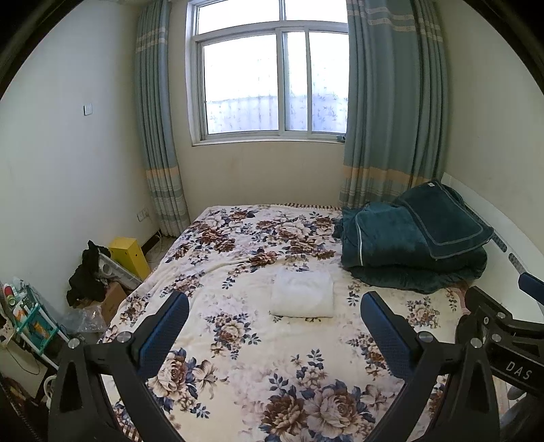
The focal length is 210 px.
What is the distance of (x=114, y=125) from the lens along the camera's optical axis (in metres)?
1.24

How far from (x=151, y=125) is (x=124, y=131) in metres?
0.28

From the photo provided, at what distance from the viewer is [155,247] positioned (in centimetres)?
199.2

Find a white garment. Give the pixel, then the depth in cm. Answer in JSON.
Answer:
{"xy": [303, 293], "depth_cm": 87.3}

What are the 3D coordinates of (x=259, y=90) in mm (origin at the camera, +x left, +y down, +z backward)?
(110, -1192, -1478)

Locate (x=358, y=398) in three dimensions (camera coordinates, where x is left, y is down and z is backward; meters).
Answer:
(-0.276, 0.544, -0.462)

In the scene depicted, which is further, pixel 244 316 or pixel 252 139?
pixel 252 139

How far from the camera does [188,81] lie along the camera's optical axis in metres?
1.33

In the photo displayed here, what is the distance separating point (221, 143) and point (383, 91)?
136.9cm

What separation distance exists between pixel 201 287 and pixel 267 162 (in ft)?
3.72

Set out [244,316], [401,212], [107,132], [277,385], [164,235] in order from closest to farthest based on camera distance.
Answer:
[277,385] < [244,316] < [401,212] < [107,132] < [164,235]

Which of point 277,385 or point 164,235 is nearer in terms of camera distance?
point 277,385

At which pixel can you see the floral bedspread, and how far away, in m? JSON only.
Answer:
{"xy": [238, 347], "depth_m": 0.658}

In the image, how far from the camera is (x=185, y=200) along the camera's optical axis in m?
1.96

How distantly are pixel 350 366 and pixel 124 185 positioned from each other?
6.888 feet

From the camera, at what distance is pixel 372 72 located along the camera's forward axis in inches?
40.20

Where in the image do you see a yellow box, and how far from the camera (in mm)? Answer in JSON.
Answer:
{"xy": [131, 255], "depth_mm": 1397}

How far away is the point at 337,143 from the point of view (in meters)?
1.45

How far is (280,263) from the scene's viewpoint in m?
1.04

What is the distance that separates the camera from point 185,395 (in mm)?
475
